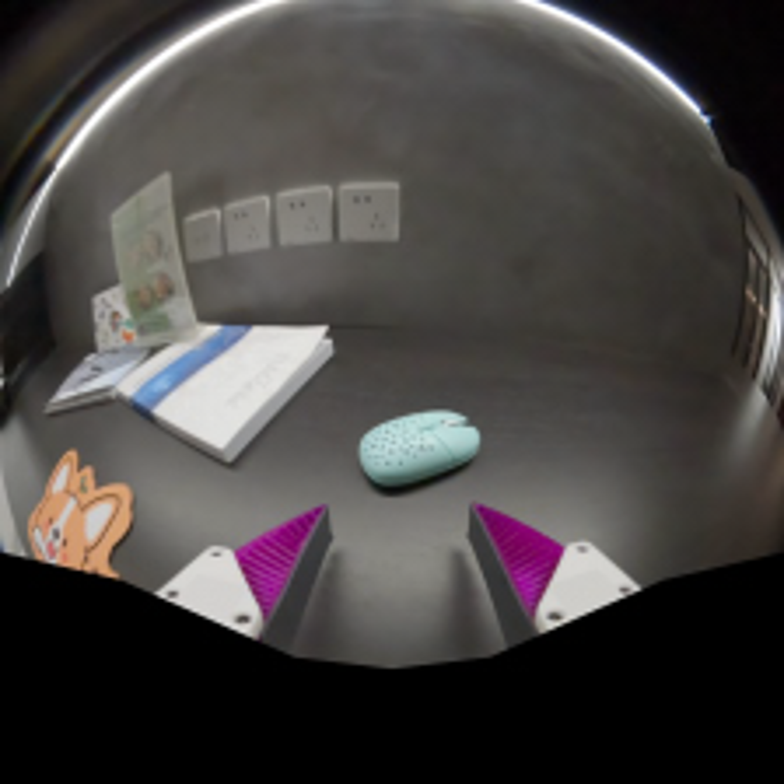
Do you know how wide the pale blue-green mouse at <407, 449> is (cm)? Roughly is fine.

5 centimeters

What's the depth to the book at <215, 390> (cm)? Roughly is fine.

31 centimeters

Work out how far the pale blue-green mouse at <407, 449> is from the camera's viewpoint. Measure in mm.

236 millimeters

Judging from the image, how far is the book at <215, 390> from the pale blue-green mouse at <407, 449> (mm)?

235 millimeters

